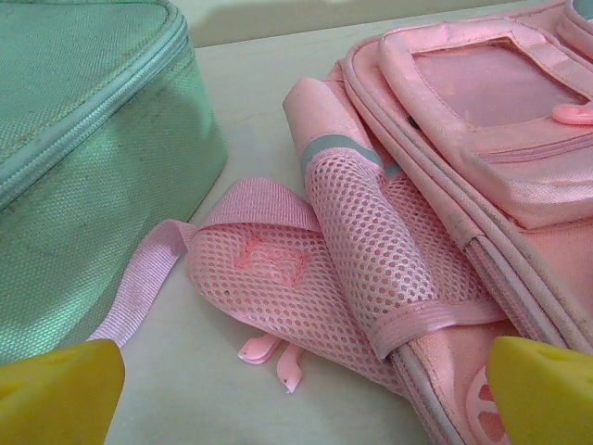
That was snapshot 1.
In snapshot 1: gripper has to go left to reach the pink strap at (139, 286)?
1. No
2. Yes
2
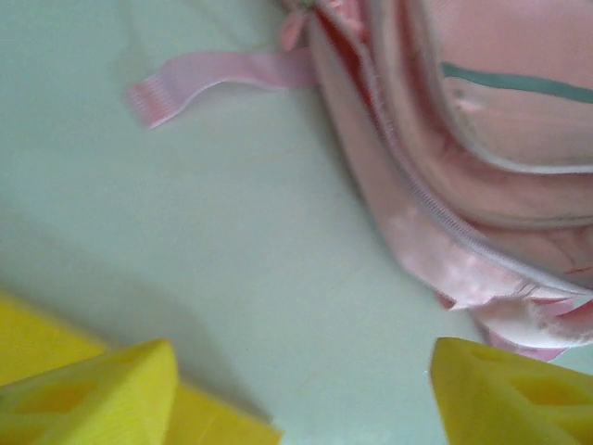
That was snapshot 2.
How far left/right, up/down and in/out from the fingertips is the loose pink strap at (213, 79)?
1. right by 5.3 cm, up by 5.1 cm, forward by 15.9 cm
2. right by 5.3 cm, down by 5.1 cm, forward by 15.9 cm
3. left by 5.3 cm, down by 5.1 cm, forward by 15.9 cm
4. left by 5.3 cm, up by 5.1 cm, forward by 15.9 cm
4
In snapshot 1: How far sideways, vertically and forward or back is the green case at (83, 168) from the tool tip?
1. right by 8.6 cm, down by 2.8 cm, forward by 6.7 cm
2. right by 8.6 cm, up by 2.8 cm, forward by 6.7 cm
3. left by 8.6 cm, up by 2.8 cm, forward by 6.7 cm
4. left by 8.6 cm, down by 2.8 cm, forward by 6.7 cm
3
